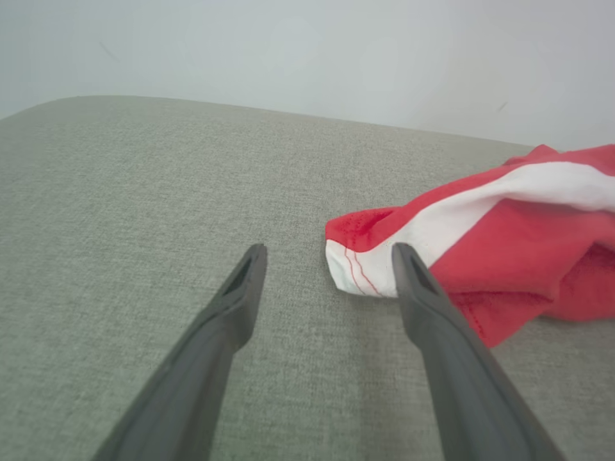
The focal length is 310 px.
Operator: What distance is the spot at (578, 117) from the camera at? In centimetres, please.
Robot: 45.9 centimetres from the camera.
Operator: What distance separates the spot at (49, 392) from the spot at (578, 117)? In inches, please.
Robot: That's roughly 26.5 inches.
